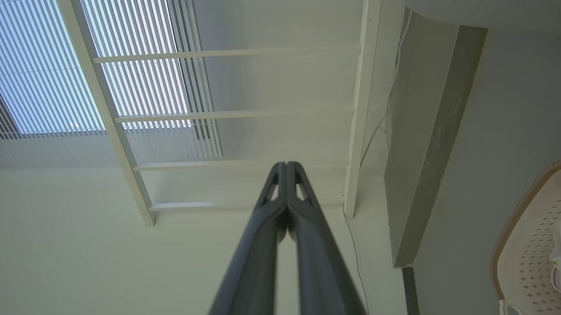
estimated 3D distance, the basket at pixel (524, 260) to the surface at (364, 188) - 63.8 centimeters
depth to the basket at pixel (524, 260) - 37.9 centimeters
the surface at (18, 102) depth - 100.7 centimeters
